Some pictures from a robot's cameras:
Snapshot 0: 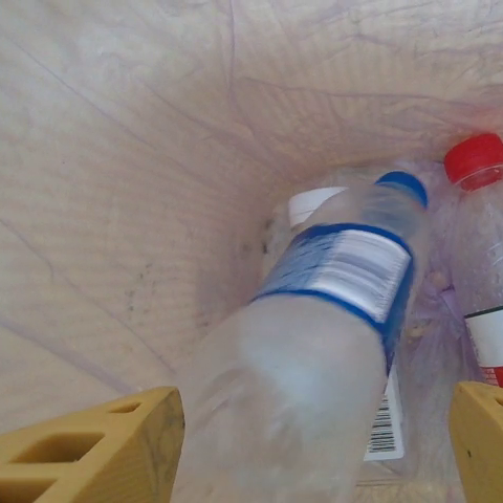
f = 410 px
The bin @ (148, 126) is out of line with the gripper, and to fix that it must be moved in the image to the right.
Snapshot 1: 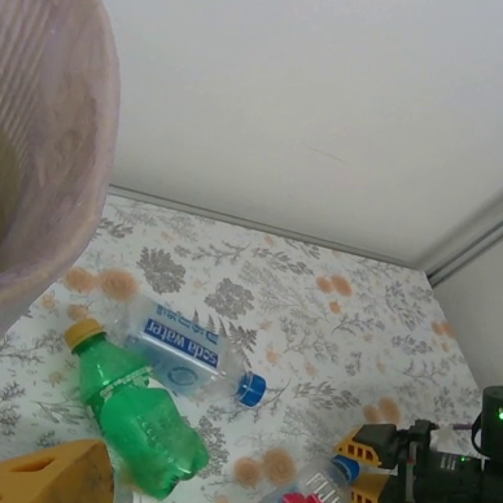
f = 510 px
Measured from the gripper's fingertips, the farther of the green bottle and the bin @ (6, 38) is the green bottle.
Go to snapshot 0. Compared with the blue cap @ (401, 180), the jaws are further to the left in the image.
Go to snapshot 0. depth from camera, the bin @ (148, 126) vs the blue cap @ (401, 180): closer
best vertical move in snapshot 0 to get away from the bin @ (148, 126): down
